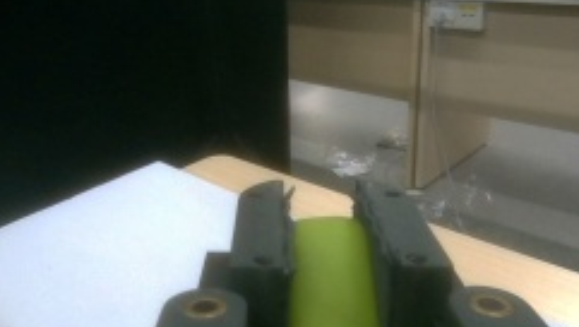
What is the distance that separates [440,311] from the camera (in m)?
0.08

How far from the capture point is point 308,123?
2.60m

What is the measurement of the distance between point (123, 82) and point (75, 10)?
0.23m

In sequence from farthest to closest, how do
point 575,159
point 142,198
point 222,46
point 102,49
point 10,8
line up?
point 575,159 > point 222,46 > point 102,49 > point 10,8 > point 142,198

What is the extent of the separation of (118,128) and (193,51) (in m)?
0.35

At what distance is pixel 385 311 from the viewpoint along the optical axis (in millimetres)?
80

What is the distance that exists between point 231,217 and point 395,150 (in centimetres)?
180.4

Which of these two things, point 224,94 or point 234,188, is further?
point 224,94

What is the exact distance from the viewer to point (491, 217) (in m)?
1.73

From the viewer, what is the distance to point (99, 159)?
1.43 m

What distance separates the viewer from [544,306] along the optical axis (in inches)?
16.11

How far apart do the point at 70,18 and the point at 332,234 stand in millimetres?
1379

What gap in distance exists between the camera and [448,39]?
1667mm

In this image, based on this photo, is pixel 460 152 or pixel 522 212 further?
pixel 460 152

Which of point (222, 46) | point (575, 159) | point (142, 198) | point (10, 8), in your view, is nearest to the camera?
point (142, 198)

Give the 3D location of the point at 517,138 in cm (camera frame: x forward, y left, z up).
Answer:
(228.6, -98.3, 10.7)

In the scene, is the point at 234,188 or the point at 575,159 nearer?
the point at 234,188

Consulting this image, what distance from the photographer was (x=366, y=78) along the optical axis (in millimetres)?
1913

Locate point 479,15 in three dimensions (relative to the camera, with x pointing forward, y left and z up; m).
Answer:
(1.572, -0.557, 0.433)

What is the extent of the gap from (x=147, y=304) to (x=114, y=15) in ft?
3.85

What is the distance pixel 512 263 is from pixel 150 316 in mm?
313

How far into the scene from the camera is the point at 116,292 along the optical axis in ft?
1.40

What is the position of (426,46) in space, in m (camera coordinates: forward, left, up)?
(1.712, -0.439, 0.373)
